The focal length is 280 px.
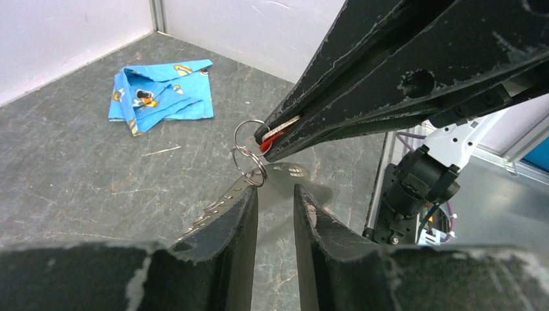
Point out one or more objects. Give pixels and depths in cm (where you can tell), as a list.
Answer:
- red key [265,143]: 13.1 cm
- keyring [250,161]

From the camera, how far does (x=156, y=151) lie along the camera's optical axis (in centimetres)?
51.5

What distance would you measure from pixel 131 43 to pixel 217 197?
1.792ft

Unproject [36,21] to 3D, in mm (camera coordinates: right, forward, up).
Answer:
(-480, 549, 268)

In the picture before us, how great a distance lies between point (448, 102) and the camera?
10.6 centimetres

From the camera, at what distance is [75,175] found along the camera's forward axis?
453 millimetres

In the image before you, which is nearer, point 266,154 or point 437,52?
point 437,52

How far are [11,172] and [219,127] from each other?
0.34 meters

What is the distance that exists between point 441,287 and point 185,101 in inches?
24.93

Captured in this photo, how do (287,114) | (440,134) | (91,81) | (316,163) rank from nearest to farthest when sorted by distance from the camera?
(287,114)
(440,134)
(316,163)
(91,81)

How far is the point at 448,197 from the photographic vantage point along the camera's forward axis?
0.42 metres

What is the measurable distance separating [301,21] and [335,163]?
0.36m

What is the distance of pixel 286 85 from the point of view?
2.413 feet

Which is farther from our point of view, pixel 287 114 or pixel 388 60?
pixel 287 114

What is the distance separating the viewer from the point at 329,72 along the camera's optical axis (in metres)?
0.10

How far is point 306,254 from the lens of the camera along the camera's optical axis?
0.08 meters

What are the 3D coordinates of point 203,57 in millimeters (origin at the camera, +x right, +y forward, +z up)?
(-205, 756, 268)

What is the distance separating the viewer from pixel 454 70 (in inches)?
2.77
